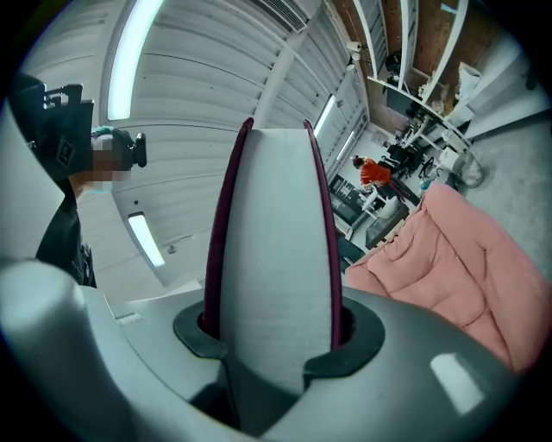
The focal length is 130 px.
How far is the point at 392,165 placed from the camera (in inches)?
149.94

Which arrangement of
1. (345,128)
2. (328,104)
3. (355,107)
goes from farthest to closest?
(345,128), (355,107), (328,104)

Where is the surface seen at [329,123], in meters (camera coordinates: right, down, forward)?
(1.494, -2.783, 3.175)

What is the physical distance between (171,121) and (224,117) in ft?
2.257

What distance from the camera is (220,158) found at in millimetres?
1840

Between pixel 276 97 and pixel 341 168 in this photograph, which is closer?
pixel 276 97

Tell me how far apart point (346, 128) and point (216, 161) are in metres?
4.934

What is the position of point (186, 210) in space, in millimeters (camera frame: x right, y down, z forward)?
(-1590, -139, 2005)

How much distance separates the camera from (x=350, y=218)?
6.078 meters

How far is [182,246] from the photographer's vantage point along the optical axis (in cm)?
243.1

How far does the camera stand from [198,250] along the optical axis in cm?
297.6

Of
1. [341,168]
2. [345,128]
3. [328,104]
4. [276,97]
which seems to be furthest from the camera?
[341,168]

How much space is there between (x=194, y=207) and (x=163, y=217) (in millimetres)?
561

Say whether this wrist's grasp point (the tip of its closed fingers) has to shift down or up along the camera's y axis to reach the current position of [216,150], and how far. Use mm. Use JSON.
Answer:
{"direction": "up", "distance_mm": 1047}

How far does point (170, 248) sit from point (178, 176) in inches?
45.65

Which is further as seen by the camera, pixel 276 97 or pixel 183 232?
pixel 183 232

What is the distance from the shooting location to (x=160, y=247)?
6.526 feet

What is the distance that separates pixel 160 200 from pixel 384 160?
21.430ft

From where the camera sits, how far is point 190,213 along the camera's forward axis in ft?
6.921

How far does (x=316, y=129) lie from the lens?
2335 mm

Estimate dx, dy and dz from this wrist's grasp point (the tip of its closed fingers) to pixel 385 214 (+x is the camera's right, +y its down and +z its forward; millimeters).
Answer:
(1207, -94, 1100)

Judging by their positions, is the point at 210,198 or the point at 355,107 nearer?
the point at 210,198

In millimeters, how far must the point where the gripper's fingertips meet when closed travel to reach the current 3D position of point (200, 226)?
2923

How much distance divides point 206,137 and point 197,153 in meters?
0.243

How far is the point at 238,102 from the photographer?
1.372 m

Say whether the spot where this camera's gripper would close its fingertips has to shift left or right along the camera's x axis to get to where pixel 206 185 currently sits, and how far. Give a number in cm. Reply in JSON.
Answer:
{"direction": "left", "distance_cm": 118.9}

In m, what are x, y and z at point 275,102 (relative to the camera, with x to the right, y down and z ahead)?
(-0.038, -1.888, 1.712)
